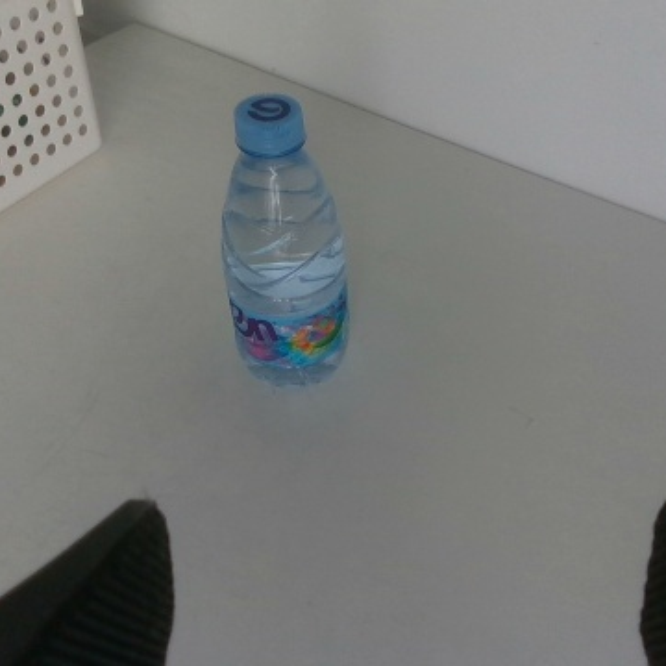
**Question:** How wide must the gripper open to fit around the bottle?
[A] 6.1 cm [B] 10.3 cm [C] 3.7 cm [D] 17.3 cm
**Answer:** A

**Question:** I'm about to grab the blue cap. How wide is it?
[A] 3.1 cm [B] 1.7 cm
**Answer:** A

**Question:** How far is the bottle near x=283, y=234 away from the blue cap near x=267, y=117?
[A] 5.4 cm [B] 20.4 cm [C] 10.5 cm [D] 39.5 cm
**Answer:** A

